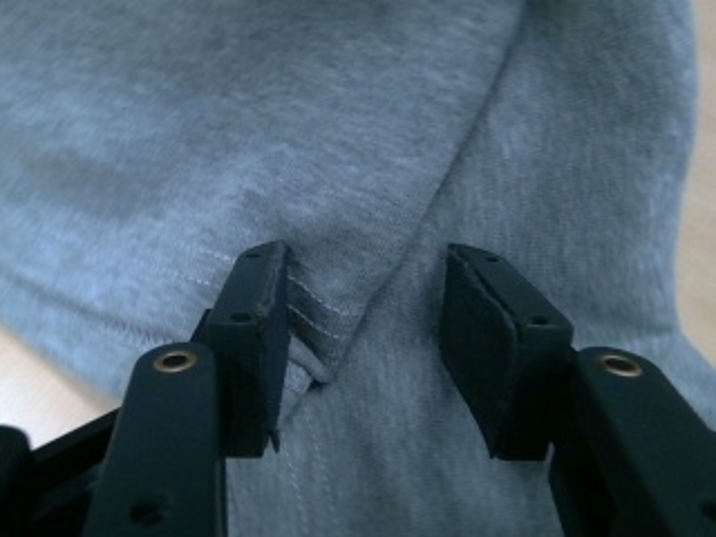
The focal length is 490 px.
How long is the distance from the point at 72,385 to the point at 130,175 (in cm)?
5.2

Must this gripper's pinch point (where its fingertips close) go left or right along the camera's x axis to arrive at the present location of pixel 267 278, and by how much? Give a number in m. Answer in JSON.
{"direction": "left", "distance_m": 0.017}

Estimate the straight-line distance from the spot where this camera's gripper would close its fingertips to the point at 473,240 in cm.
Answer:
2.9

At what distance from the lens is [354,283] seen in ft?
0.346

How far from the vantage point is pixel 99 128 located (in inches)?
4.76

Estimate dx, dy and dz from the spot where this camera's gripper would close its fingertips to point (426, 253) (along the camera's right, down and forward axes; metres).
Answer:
(0.014, -0.010, 0.000)

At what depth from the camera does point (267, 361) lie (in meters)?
0.075

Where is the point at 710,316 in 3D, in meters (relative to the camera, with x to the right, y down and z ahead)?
(0.095, 0.013, 0.137)

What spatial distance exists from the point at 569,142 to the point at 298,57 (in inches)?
2.90

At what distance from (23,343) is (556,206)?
12.4cm

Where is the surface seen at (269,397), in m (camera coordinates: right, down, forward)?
(-0.014, 0.020, 0.076)

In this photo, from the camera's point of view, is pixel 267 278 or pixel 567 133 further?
pixel 567 133

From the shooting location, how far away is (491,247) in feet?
0.385

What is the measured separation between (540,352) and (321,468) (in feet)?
0.157

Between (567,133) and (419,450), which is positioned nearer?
(419,450)

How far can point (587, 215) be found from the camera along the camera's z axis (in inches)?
4.64

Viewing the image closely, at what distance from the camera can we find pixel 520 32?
13.2 centimetres

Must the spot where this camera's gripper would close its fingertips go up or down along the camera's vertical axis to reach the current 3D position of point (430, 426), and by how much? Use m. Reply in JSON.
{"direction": "down", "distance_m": 0.026}

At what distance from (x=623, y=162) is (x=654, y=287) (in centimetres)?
3.1

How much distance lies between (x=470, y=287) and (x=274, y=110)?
73 mm

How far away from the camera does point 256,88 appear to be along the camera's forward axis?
0.130 metres

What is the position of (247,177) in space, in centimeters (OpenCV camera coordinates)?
(-2.8, -2.2, 11.9)

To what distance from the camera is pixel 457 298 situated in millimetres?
95

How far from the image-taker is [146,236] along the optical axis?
109 millimetres

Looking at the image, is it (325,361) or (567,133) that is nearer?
(325,361)
